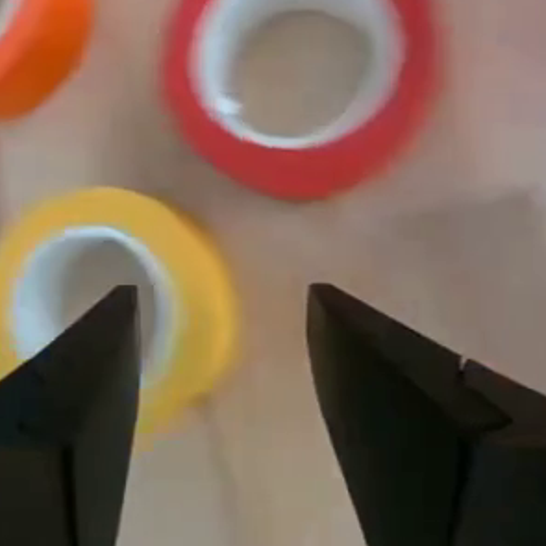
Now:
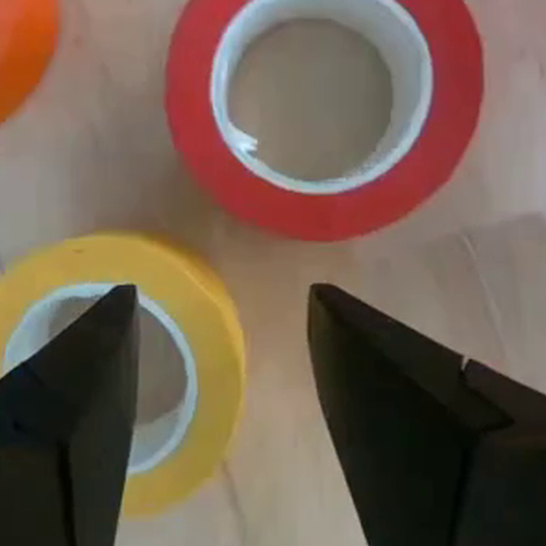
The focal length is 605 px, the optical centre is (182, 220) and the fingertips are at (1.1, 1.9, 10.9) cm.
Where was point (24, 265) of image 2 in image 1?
[36, 216]
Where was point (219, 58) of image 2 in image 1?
[208, 34]
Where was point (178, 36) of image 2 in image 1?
[174, 15]
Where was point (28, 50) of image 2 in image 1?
[61, 37]
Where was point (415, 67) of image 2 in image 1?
[381, 38]
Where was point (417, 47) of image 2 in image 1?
[380, 18]
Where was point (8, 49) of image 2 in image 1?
[39, 31]
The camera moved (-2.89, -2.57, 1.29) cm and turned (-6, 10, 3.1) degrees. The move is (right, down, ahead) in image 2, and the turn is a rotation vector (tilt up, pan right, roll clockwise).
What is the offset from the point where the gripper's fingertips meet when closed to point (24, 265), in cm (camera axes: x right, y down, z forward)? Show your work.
Same point in image 1: (36, 216)
Lens distortion: small
Corrected for the turn = (36, 216) rotated by (6, -10, -3.1) degrees = (-85, 162)
Shift in x = -85 - 24 = -109 px
Pixels from centre = -85 - 182 = -267 px
Depth = (focal length · move right - pixels from centre · move ahead) / shift = (605 · (-2.89) - (-267) · 1.29) / (-109) = (-1748.45 - (-344.43)) / (-109) = -1404.02 / (-109) = 12.9 cm
Right of the camera = (x - centre x) · depth / focal length = (24 - 182) · 12.9 / 605 = -3.4 cm
Down from the camera = (y - centre y) · depth / focal length = (265 - 220) · 12.9 / 605 = 1.0 cm
From the fingertips = (right, down, depth) - fingertips = (-3.4, 1.0, 12.9) - (1.1, 1.9, 10.9) = (-4.5, -0.9, 2.0) cm
Between the fingers? no
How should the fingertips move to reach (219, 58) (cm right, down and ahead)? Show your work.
Same point in image 1: (208, 34)
Lens distortion: small
Corrected for the turn = (208, 34) rotated by (6, -10, -3.1) degrees = (88, -38)
Shift in x = 88 - 219 = -131 px
Pixels from centre = 88 - 182 = -94 px
Depth = (focal length · move right - pixels from centre · move ahead) / shift = (605 · (-2.89) - (-94) · 1.29) / (-131) = (-1748.45 - (-121.26)) / (-131) = -1627.19 / (-131) = 12.4 cm
Right of the camera = (x - centre x) · depth / focal length = (219 - 182) · 12.4 / 605 = 0.8 cm
Down from the camera = (y - centre y) · depth / focal length = (58 - 220) · 12.4 / 605 = -3.3 cm
From the fingertips = (right, down, depth) - fingertips = (0.8, -3.3, 12.4) - (1.1, 1.9, 10.9) = (-0.3, -5.2, 1.5) cm
Between the fingers? no
